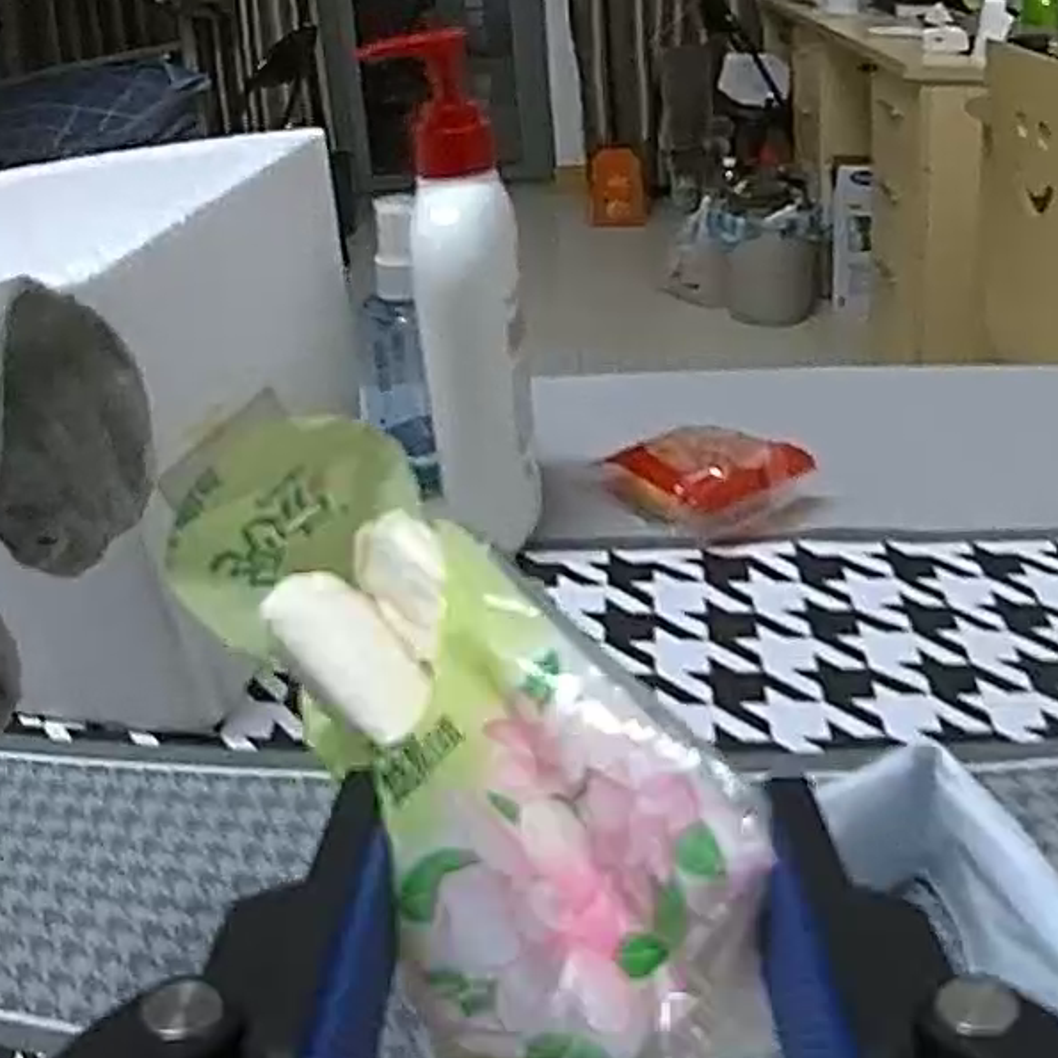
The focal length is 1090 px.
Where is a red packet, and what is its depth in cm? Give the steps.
Position in the image: (712, 472)
Edge pixels: (603, 476), (808, 476)
Span in pixels = 808 - 603 = 205 px
Physical span ~ 8.4 cm
Depth = focal length * physical span / span in pixels = 1090 * 8.4 / 205 = 44.7 cm
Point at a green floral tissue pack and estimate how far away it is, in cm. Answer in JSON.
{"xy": [539, 806], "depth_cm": 11.5}
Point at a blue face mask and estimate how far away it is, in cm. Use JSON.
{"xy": [1019, 895], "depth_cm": 22.3}
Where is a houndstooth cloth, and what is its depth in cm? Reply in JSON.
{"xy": [1019, 628], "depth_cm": 36.5}
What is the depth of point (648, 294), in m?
2.847
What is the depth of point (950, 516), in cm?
43.2
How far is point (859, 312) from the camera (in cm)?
260.8
